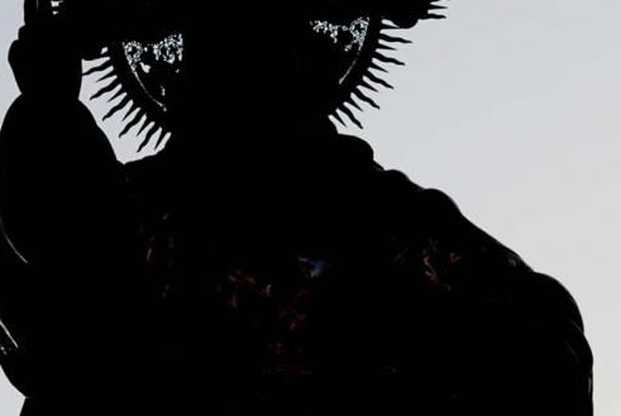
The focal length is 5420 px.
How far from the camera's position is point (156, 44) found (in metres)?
11.9

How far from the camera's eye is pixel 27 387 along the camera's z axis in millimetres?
11132

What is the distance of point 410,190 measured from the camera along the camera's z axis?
1153 cm

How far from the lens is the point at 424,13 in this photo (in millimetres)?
11640

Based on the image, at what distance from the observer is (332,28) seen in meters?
12.0

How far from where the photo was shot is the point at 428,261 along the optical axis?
37.0 ft
